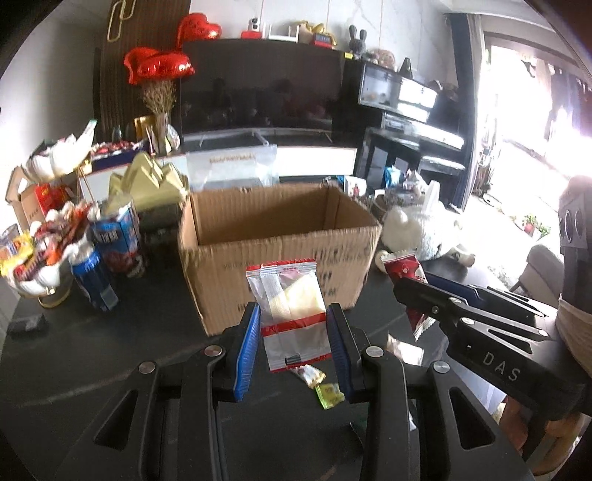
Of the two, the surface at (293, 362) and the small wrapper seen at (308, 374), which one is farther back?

the small wrapper seen at (308, 374)

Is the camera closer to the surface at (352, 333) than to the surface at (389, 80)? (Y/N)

Y

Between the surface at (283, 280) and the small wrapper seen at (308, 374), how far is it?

18.9 cm

